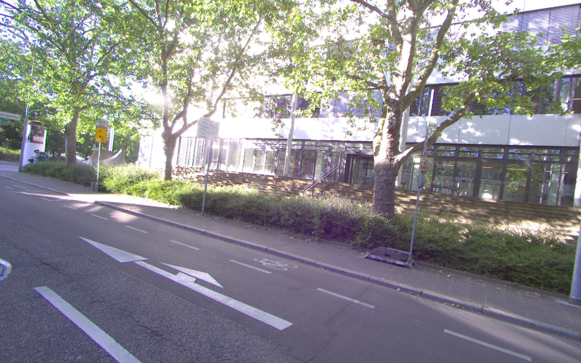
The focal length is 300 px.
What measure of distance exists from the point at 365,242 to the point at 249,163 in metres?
21.6

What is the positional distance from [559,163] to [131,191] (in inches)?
874

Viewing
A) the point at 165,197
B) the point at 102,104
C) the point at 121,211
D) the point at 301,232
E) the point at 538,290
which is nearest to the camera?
the point at 538,290

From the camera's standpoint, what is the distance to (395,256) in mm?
7153

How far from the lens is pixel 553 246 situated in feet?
23.7

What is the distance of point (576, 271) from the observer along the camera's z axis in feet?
19.5

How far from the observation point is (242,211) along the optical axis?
10.7 metres

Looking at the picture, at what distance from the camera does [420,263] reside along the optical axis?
7.38m

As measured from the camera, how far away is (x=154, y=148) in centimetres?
2893

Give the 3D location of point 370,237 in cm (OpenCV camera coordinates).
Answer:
(213, 124, 808)

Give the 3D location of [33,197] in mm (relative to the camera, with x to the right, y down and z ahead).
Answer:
(-9797, 273, 11314)

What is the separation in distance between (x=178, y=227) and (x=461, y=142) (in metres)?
17.2

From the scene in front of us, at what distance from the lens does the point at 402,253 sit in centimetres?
727

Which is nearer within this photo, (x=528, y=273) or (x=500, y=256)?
(x=528, y=273)

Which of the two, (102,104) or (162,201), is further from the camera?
(102,104)

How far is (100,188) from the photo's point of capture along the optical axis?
1496 centimetres

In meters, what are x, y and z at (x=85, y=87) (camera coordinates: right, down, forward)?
(-13.76, -6.55, 19.92)

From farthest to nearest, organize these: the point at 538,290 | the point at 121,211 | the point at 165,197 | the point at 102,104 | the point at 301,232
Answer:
the point at 102,104, the point at 165,197, the point at 121,211, the point at 301,232, the point at 538,290

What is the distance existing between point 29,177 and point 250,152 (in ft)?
53.0

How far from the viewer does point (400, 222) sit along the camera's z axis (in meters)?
8.48

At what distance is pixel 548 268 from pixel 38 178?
82.7ft

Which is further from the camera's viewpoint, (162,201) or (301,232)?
(162,201)

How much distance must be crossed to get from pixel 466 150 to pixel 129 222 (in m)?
22.9
